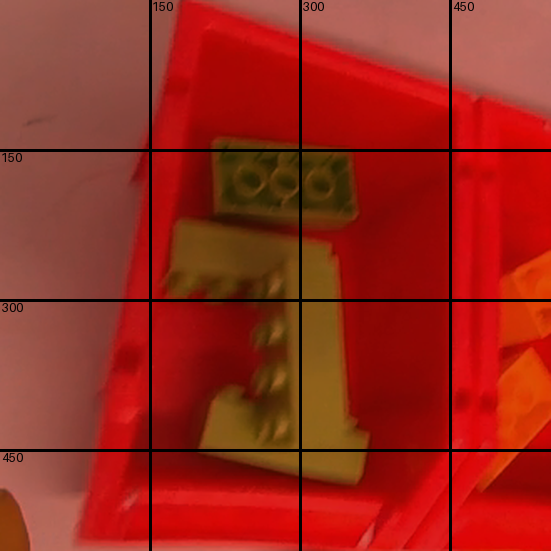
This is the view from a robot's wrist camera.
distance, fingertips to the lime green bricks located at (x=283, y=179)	21.0 cm
